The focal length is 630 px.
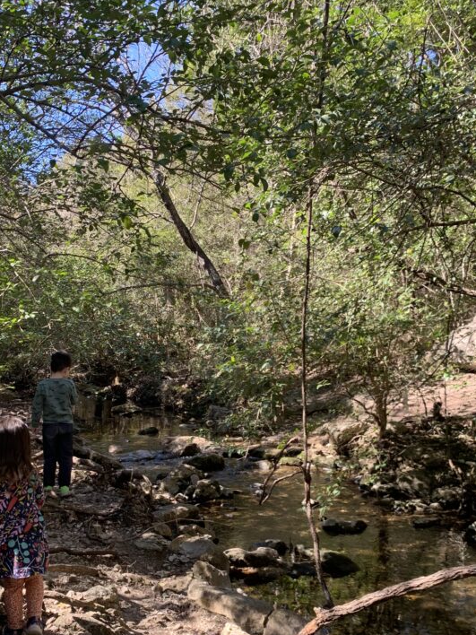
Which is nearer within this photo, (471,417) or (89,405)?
(471,417)

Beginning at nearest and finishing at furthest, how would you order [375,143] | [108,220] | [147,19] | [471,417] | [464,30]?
1. [147,19]
2. [375,143]
3. [108,220]
4. [464,30]
5. [471,417]

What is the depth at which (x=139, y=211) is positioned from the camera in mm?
5288

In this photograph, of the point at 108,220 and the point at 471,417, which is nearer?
the point at 108,220

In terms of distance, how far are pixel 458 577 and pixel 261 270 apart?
6359 millimetres

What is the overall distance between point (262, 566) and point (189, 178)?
4279 mm

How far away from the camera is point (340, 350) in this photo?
855 cm

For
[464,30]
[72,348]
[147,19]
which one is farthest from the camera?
[72,348]

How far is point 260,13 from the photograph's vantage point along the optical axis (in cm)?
667

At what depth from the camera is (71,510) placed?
710cm

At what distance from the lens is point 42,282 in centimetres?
560

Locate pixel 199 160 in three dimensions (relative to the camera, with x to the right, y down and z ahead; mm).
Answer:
(-291, -1151, 4773)

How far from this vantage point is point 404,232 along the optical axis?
5379mm

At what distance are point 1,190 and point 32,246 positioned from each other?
1.75ft

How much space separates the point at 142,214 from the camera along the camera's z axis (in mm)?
5046

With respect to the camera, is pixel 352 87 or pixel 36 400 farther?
pixel 36 400

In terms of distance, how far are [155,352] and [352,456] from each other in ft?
24.7

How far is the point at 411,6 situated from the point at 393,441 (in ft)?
21.2

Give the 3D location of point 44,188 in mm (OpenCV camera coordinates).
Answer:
(-1791, -1182, 5841)

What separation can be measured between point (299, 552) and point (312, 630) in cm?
336

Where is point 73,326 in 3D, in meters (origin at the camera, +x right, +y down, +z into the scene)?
(-2.88, 0.15, 10.88)

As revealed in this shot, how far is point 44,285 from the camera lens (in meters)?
5.60

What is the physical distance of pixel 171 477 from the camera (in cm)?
1048
